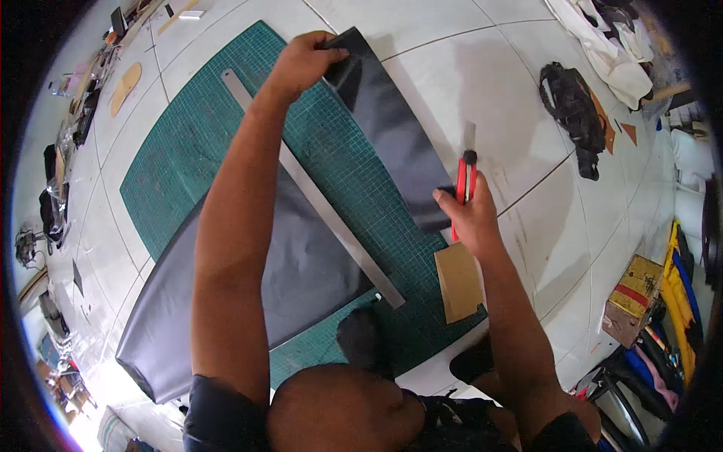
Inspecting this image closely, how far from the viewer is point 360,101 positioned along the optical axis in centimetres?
29.9

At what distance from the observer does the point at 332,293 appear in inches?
17.55

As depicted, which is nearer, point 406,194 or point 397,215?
point 406,194

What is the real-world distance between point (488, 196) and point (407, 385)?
687mm

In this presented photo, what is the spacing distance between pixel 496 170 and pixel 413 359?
478 mm

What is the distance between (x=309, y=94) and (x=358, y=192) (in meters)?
0.21

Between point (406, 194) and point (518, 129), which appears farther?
point (518, 129)

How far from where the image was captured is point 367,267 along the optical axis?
1.420 ft

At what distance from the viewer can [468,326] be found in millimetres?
496

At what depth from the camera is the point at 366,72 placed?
28.1 cm

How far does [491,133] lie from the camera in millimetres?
399

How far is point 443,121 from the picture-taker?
0.40 metres

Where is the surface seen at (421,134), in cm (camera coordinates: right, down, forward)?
(8.0, -14.2, 31.1)

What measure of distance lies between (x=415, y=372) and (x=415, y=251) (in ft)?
1.58

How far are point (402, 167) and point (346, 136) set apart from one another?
0.427 ft

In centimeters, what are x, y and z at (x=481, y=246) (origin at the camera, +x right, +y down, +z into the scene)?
(15.3, 2.0, 28.1)

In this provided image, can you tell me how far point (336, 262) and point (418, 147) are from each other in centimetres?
25.0

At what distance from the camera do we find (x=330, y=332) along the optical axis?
0.47m

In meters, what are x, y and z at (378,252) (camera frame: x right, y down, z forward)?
(0.022, 0.038, 0.436)

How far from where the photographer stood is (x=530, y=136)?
0.40m
